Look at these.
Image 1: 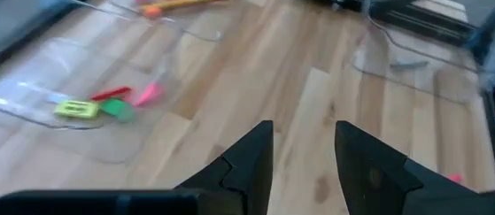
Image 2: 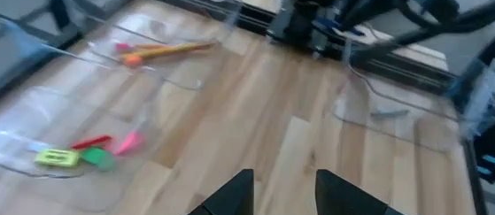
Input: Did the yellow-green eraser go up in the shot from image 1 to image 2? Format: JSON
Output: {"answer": "no"}
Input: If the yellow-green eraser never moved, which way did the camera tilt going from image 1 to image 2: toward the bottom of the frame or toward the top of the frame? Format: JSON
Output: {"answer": "toward the top of the frame"}
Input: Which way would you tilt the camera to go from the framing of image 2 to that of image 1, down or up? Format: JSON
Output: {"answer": "down"}
